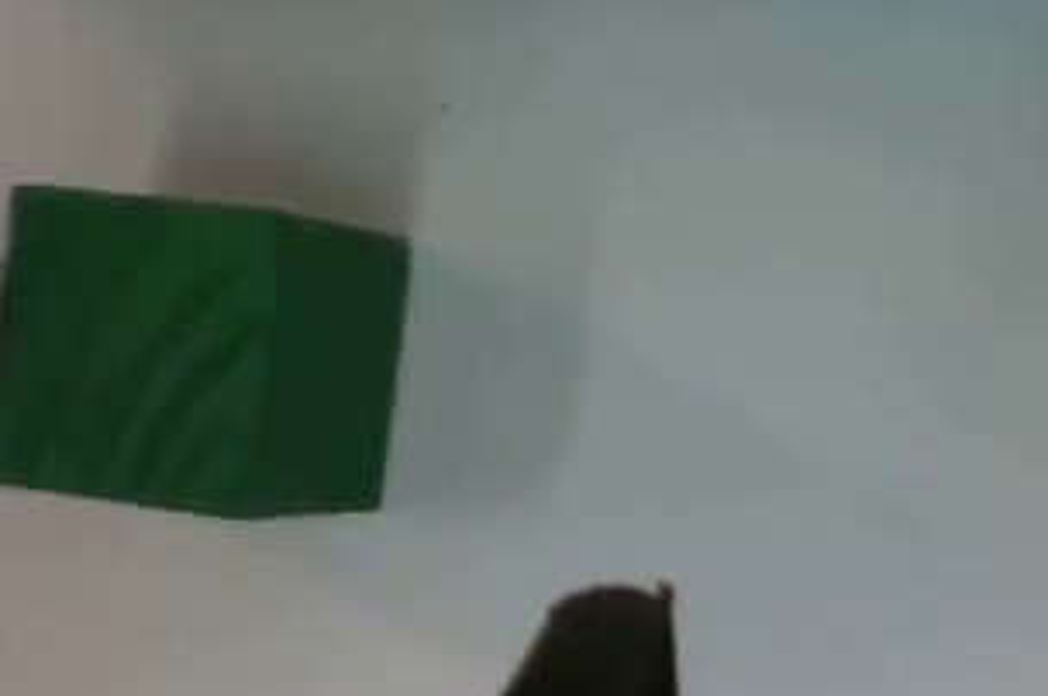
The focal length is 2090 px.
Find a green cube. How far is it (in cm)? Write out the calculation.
Pixel: (194, 360)
Opposite edges: (174, 506), (216, 210)
Span in the image = √((216 - 174)² + (506 - 210)²) = 299 px
Actual span ≈ 4.7 cm
Distance from the camera = focal length · actual span / span in the image = 2090 · 4.7 / 299 = 32.9 cm
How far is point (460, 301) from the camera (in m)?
0.38
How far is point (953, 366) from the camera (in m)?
0.36
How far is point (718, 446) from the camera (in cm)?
36.4
